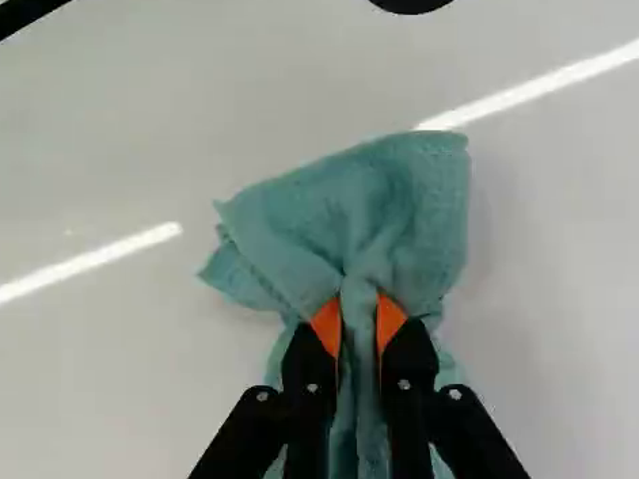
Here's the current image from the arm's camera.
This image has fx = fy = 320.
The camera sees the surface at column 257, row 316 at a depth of 8.9 inches.
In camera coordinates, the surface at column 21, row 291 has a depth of 10.5 inches.
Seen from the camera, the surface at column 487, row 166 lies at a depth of 8.1 inches.
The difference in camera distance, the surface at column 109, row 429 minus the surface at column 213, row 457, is 5.4 inches.
